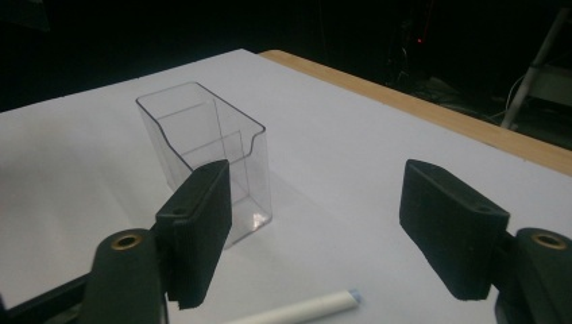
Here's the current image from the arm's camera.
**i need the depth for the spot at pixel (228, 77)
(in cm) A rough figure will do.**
approximately 58 centimeters

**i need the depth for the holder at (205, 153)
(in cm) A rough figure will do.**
approximately 25 centimeters

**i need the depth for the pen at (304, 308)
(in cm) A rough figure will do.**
approximately 20 centimeters

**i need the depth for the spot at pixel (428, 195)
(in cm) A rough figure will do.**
approximately 8 centimeters

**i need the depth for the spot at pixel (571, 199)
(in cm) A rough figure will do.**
approximately 30 centimeters

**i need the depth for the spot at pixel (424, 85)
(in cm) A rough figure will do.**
approximately 212 centimeters

